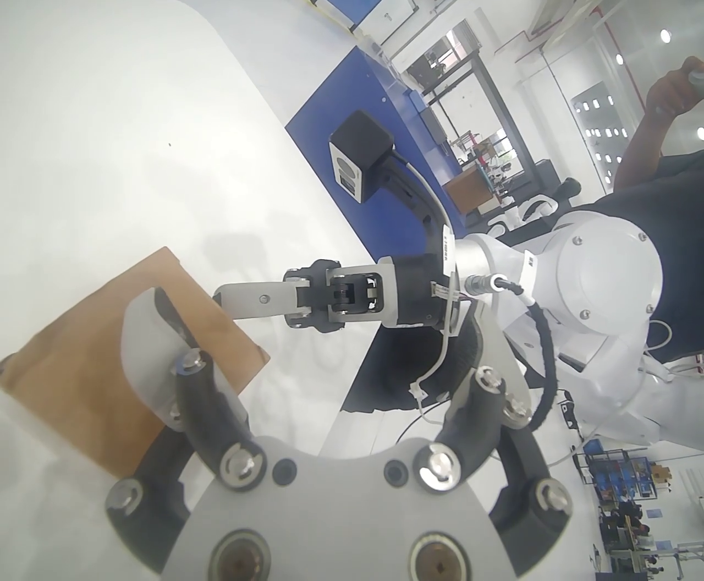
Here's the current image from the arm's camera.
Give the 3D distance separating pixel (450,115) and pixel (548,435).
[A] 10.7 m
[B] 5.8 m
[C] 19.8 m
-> [B] 5.8 m
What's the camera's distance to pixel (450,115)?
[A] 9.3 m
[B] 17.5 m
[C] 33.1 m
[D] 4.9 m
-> [D] 4.9 m
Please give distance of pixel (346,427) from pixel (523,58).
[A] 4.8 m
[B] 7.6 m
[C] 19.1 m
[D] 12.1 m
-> [B] 7.6 m
